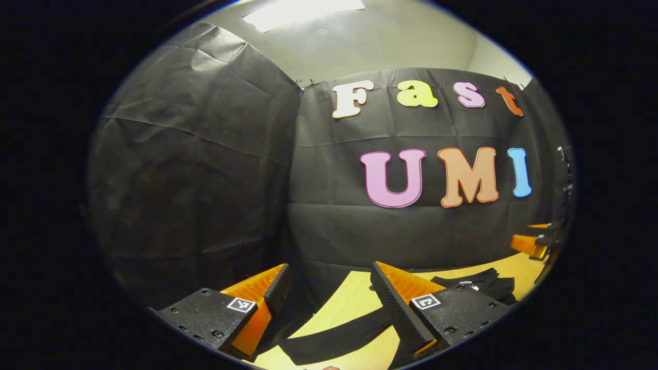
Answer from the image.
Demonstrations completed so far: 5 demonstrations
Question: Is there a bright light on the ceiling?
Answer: Yes, a bright light is visible on the ceiling.

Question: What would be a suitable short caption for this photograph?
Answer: Gripper facing a lettered black backdrop

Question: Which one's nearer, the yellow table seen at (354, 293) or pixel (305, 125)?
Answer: The yellow table seen at (354, 293).

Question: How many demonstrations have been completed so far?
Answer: 5 demonstrations

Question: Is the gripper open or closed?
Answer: Open

